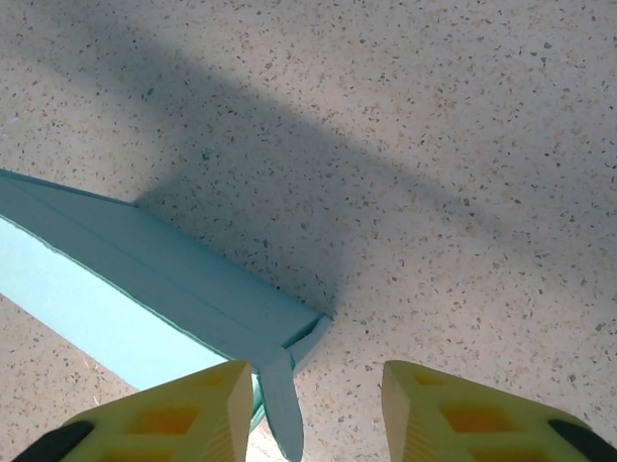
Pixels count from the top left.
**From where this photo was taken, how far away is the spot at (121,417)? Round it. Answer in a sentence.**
Relative to the camera, the spot at (121,417) sits at a depth of 6 cm.

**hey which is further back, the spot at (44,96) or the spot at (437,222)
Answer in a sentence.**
Between the spot at (44,96) and the spot at (437,222), the more distant from the lens is the spot at (44,96).

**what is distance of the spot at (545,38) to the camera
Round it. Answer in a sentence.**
Along the camera's viewing axis, the spot at (545,38) is 23 cm out.

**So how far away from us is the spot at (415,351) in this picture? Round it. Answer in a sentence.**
The z-distance from the camera to the spot at (415,351) is 23 cm.

